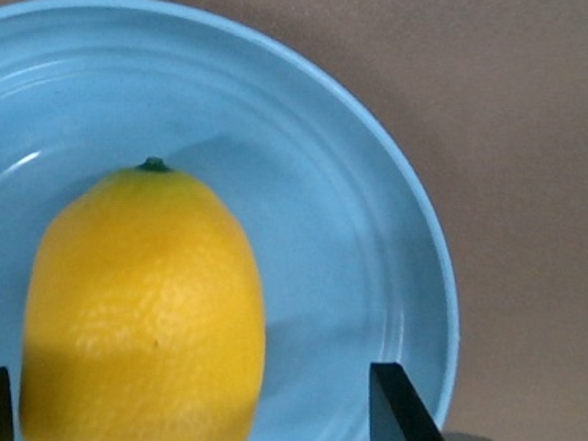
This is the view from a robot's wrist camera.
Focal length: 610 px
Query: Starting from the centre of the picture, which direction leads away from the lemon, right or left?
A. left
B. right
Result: B.
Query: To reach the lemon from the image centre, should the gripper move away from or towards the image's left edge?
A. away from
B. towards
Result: B.
